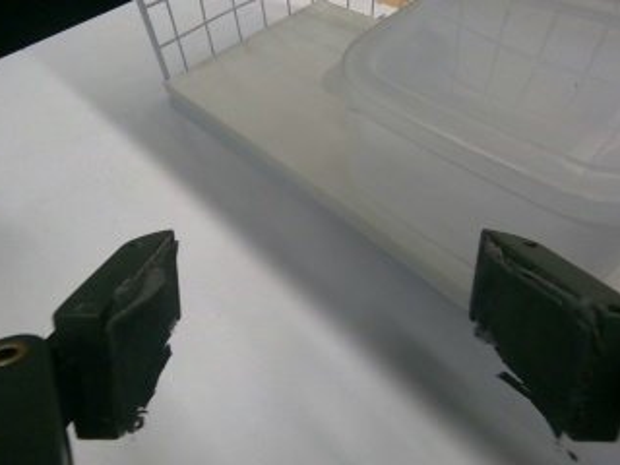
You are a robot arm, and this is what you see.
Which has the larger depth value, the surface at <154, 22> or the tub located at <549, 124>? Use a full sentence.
Between the surface at <154, 22> and the tub located at <549, 124>, the greater distance from the camera belongs to the surface at <154, 22>.
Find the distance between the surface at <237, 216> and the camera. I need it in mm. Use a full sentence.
Along the camera's viewing axis, the surface at <237, 216> is 226 millimeters out.
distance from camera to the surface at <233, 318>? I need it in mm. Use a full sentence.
The distance between the lens and the surface at <233, 318> is 190 millimeters.
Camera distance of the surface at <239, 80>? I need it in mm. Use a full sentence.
The distance from the camera to the surface at <239, 80> is 278 millimeters.
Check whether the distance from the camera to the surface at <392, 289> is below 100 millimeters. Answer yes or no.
no
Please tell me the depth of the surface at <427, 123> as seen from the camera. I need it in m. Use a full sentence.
In camera coordinates, the surface at <427, 123> has a depth of 0.142 meters.
